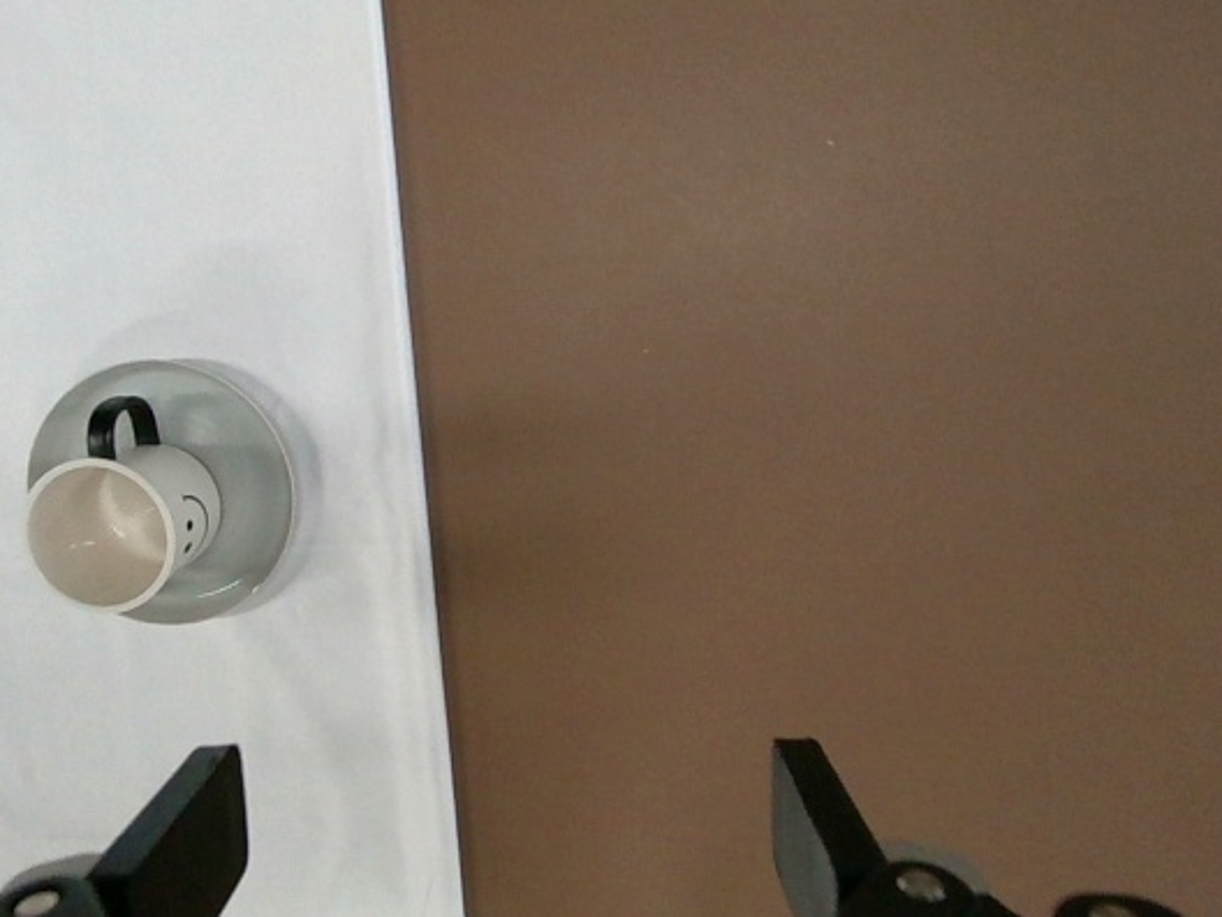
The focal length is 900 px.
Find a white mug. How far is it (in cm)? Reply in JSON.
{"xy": [116, 522], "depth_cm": 61.5}
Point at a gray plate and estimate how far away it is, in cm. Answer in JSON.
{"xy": [209, 417], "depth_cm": 60.8}
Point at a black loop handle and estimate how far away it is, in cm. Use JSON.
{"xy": [107, 415], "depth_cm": 54.4}
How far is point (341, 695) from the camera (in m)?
0.640
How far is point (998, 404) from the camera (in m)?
0.596
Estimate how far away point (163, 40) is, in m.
0.577
